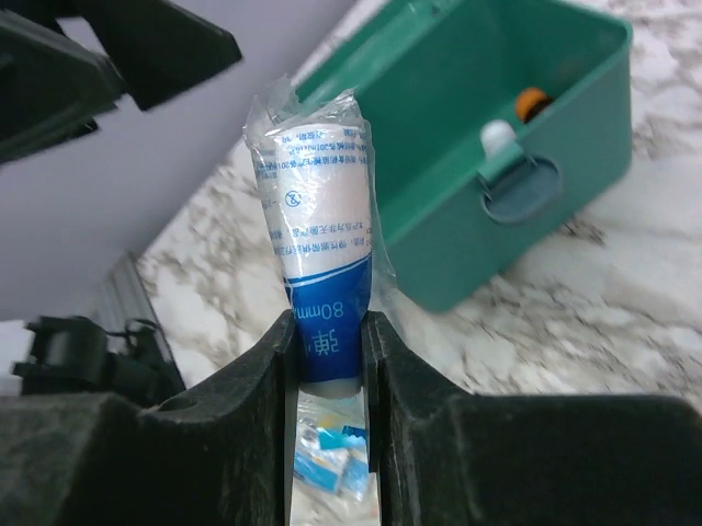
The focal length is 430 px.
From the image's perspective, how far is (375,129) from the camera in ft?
1.281

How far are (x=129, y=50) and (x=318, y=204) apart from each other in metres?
0.155

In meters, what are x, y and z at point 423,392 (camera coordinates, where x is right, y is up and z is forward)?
(0.013, -0.023, 0.078)

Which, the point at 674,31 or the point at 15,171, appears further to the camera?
the point at 15,171

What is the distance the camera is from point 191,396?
0.078 m

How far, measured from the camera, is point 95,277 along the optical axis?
2.365 feet

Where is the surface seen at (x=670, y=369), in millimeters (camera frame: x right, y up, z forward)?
(199, -66, 267)

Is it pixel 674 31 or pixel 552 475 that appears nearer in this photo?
pixel 552 475

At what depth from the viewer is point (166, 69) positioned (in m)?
0.206

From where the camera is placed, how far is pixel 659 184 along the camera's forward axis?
1.050ft

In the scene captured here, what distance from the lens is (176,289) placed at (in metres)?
0.605

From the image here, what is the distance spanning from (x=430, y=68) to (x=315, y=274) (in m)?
0.309

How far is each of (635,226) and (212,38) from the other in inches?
12.13

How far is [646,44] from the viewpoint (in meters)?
0.378

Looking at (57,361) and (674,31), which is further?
(57,361)

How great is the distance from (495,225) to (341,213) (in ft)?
0.659

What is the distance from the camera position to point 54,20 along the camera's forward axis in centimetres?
19.9

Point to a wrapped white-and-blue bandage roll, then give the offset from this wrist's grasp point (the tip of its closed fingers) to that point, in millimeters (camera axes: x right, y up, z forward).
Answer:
[319, 242], offset (-3, 25, -23)
